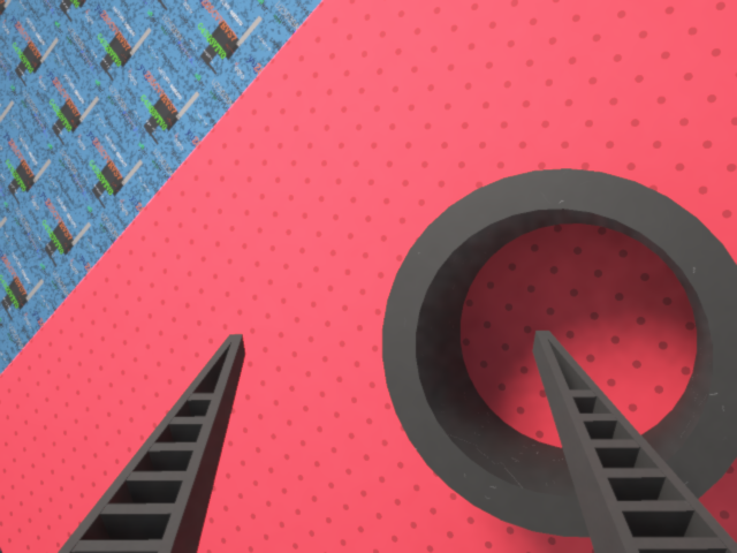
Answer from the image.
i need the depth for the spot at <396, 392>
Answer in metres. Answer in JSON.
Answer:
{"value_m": 0.181}
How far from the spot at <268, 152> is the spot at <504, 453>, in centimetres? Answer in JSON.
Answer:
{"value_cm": 15.1}
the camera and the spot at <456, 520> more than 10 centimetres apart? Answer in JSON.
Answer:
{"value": true}
